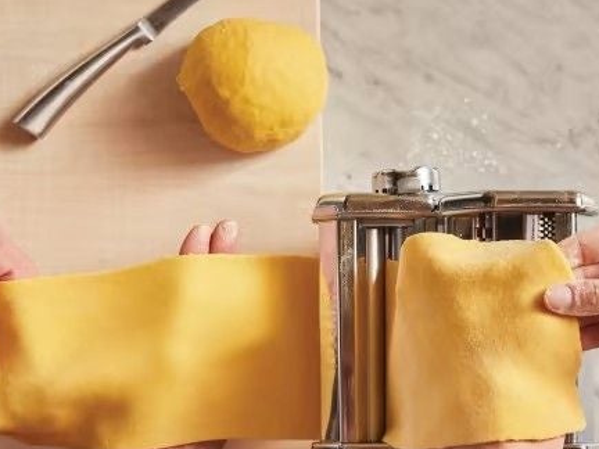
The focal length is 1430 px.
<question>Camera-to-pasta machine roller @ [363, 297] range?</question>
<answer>995 millimeters.</answer>
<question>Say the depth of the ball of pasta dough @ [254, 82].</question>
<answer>1032 millimeters.</answer>
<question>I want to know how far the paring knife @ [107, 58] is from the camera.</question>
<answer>1091 millimeters.</answer>
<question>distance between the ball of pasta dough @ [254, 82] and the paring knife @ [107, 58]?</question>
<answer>131 millimeters.</answer>
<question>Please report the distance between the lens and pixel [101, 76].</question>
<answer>1097 millimeters.</answer>
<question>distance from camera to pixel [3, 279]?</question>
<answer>1060 millimeters.</answer>
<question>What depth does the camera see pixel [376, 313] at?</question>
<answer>998 millimeters.</answer>
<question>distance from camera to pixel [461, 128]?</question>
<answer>1206 millimeters.</answer>
